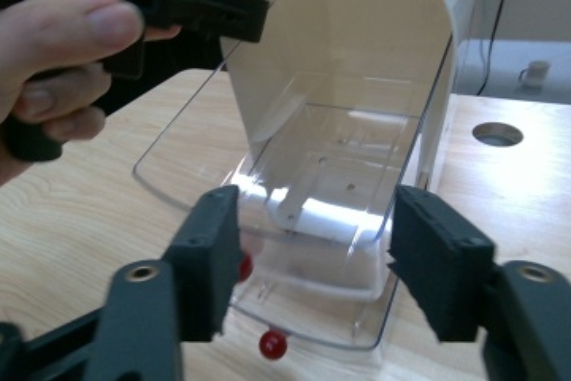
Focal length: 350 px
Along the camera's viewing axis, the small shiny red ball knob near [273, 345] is 8.4in out.
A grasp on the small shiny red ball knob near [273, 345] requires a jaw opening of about 0.7in.
